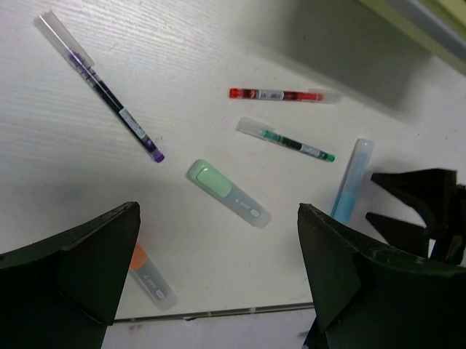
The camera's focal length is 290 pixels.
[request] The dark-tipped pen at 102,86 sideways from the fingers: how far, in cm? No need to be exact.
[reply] 10 centimetres to the left
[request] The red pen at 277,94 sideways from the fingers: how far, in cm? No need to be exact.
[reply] 6 centimetres to the right
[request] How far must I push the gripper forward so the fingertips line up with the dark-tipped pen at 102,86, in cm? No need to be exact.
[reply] 12 centimetres
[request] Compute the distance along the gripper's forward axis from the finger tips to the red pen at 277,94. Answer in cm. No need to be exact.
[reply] 17 centimetres
